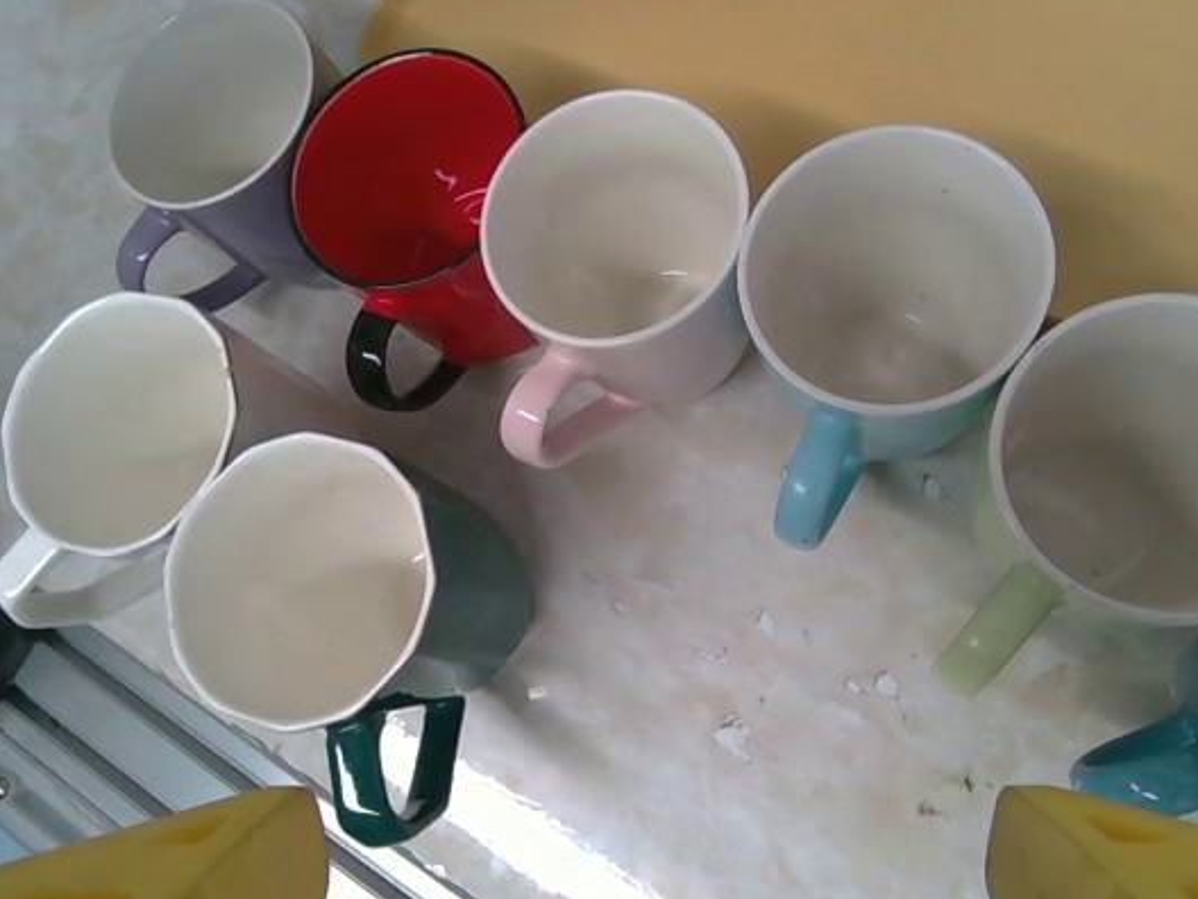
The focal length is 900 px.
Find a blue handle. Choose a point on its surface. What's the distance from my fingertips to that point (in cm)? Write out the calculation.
Where the fingertips would meet: at (657, 830), depth ≈ 9.3 cm
Blue handle: at (824, 471), depth ≈ 24.0 cm
Ahead = object depth - fingertip depth = 24.0 - 9.3 = 14.7 cm
Right of the fingertips ≈ 4.6 cm
Down from the fingertips ≈ -4.1 cm
Straight-line distance = √(ahead² + right² + down²) = √(14.7² + 4.6² + (-4.1)²) = 15.9 cm
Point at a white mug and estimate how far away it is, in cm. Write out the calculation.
Pixel: (618, 200)
Edges: (614, 91), (614, 425)
Span in the image = 425 - 91 = 334 px
Actual span ≈ 10.9 cm
Distance from the camera = focal length × actual span / span in the image = 900 × 10.9 / 334 = 29.4 cm
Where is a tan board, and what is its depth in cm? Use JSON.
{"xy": [1153, 76], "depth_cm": 33.4}
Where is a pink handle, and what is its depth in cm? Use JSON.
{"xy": [538, 443], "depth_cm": 27.1}
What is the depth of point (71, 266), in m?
0.431
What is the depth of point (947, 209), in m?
0.261
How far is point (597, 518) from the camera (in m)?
0.350
